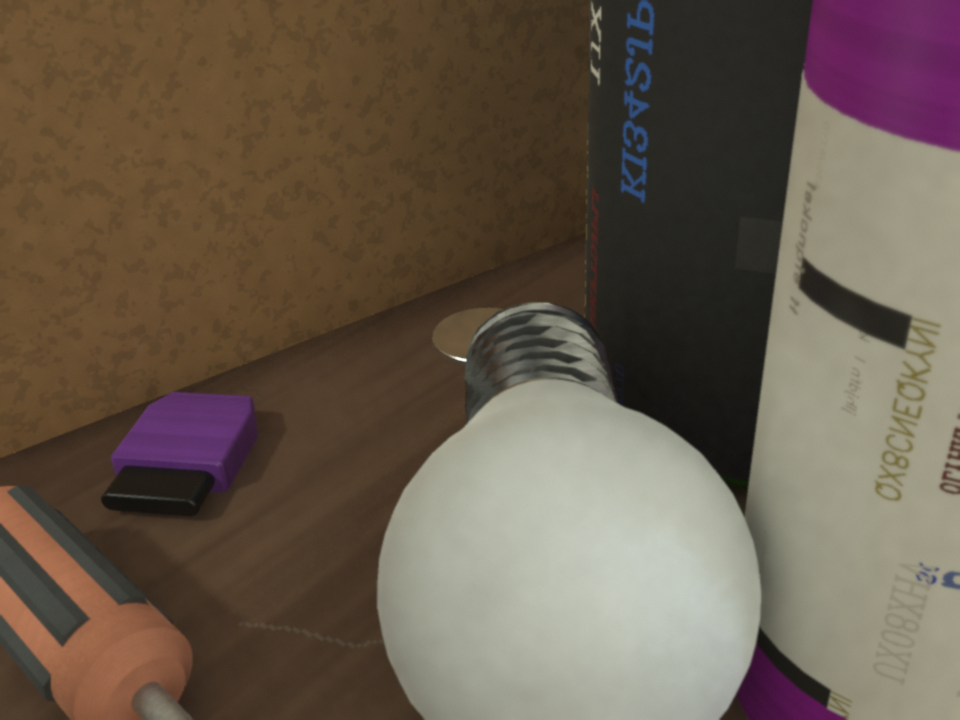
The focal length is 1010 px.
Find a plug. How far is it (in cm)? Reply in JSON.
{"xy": [181, 453], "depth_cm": 19.4}
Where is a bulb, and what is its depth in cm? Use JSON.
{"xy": [564, 549], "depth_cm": 11.3}
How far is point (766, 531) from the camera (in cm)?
13.1
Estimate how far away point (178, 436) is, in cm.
19.9
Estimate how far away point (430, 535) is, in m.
0.12
